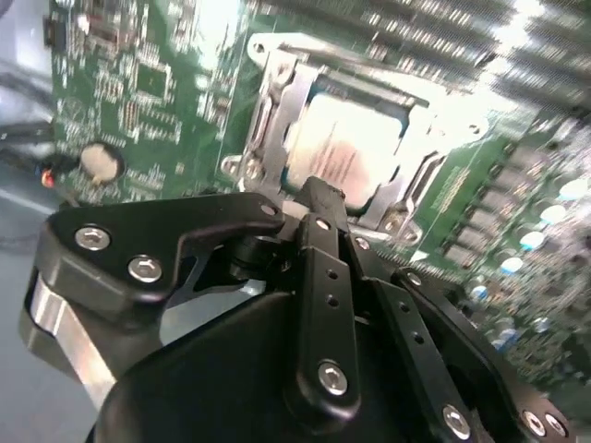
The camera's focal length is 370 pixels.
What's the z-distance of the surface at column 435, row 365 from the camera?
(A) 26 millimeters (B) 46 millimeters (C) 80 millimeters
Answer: C
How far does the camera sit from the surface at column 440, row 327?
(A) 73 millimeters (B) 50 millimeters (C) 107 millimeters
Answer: C
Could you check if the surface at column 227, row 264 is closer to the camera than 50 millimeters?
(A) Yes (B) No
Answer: B
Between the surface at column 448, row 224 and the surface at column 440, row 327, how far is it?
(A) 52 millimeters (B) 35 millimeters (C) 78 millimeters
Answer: C
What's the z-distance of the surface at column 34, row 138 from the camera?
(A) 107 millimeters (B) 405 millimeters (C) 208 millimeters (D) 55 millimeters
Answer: C
